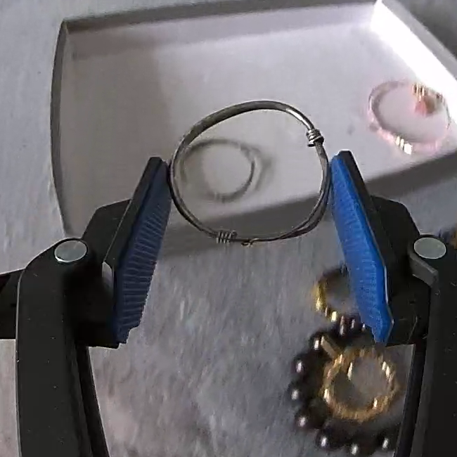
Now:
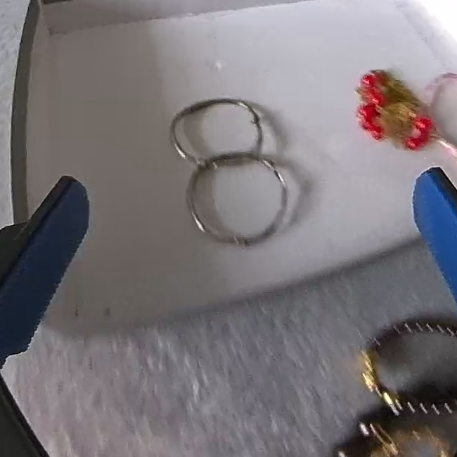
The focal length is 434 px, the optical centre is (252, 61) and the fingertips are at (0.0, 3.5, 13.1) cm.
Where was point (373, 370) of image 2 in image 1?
[324, 299]
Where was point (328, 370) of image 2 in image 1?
[287, 297]
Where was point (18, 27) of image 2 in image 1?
[49, 50]
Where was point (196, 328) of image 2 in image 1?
[184, 261]
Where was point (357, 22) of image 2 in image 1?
[319, 45]
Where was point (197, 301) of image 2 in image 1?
[186, 242]
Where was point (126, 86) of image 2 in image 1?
[135, 95]
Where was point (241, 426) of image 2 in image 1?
[217, 339]
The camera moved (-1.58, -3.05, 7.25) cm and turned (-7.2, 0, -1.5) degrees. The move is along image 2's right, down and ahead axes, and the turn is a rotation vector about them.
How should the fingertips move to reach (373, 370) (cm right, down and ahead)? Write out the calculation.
In image 1: (324, 299)
Lens distortion: too large to triangulate
Depth ~ 13.9 cm
Right of the camera ~ 5.0 cm
Down from the camera ~ 12.7 cm
Offset = (right, down, depth) - fingertips = (5.0, 12.7, 13.9) - (0.0, 3.5, 13.1) = (5.0, 9.2, 0.8) cm
Would the fingertips close on that exact spot? no
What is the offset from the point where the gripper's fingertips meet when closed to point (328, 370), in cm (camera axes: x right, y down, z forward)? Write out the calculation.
In image 1: (287, 297)
Lens distortion: too large to triangulate
Depth ~ 14.4 cm
Right of the camera ~ 3.1 cm
Down from the camera ~ 12.8 cm
Offset = (right, down, depth) - fingertips = (3.1, 12.8, 14.4) - (0.0, 3.5, 13.1) = (3.1, 9.3, 1.3) cm
Would the fingertips close on that exact spot? no
